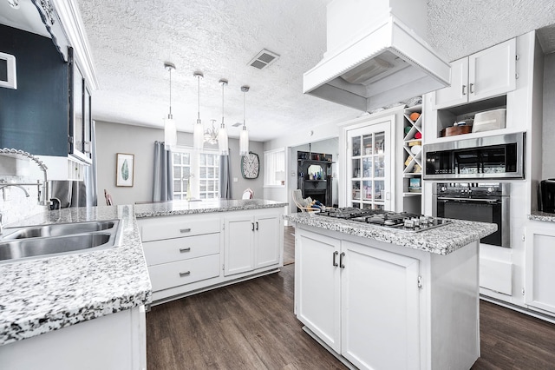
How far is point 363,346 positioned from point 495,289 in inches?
72.0

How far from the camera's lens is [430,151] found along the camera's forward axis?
2.73 m

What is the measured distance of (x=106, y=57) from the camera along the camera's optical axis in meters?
2.49

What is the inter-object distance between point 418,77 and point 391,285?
132 centimetres

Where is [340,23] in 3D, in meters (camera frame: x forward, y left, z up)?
(1.53, -0.40, 1.03)

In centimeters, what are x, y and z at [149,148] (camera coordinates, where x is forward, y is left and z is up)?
(555, 297, 84)

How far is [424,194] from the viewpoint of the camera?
2830 mm

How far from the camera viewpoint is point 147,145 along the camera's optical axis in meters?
5.52

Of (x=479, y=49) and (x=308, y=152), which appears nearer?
(x=479, y=49)

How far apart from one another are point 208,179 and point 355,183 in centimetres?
394

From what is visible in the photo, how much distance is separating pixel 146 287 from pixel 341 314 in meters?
1.25

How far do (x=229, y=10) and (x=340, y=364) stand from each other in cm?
258

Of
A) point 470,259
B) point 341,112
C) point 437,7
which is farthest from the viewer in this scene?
point 341,112

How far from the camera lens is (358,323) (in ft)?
4.51

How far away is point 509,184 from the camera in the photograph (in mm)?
2205

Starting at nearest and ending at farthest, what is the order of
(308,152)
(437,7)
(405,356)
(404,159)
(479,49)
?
(405,356), (437,7), (479,49), (404,159), (308,152)

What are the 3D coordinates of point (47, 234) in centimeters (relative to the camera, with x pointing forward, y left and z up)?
(148, 143, -31)

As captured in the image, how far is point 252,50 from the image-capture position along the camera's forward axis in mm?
2359

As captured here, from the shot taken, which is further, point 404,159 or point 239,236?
point 404,159

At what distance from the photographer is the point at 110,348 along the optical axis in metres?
0.58

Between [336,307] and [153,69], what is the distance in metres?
3.01

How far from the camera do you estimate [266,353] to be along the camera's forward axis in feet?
5.29

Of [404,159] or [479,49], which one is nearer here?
[479,49]
